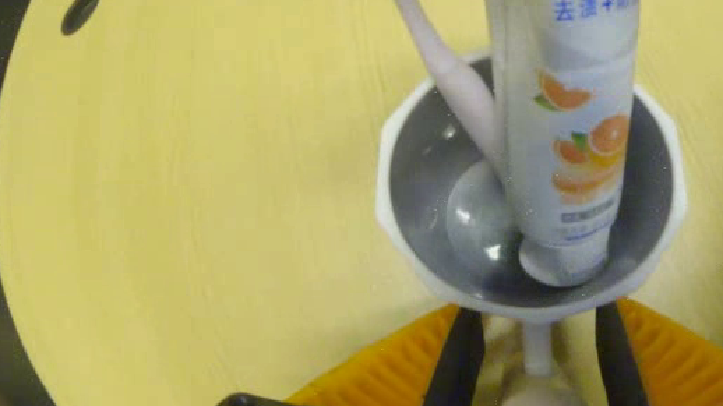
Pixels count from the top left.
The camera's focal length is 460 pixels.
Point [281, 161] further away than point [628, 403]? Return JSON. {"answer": true}
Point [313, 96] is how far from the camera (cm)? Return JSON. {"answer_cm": 26.4}
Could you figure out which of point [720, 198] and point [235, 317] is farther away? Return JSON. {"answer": "point [235, 317]"}
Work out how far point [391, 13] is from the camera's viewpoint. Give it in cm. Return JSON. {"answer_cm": 25.8}
